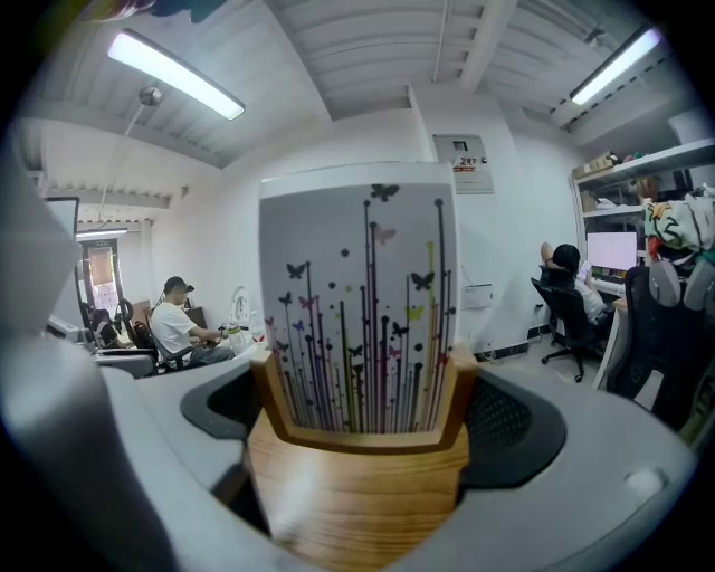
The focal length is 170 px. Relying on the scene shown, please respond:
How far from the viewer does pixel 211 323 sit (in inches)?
85.20

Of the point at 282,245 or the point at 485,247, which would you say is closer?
the point at 282,245

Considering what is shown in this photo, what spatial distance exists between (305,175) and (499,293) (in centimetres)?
178.7

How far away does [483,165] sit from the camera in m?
1.12

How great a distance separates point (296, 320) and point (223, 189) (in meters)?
2.83

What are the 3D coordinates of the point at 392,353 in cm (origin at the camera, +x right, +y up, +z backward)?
(1.5, -3.3, -7.2)

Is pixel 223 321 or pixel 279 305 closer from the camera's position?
pixel 279 305

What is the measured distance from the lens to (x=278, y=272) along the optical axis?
7.1 cm

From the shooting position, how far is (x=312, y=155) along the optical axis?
152.1 cm

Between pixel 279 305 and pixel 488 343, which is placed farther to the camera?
pixel 488 343

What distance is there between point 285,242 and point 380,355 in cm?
6.6

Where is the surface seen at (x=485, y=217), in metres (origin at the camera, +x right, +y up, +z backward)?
(1.094, 0.559, -1.205)

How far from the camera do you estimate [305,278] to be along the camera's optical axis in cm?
7.1

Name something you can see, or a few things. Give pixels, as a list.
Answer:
- white card (358,303)
- card holder (358,439)

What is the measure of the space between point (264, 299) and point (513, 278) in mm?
1873

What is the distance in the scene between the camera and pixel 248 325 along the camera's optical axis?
5.946 ft

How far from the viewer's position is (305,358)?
7.7 centimetres

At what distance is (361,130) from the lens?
1.40 m
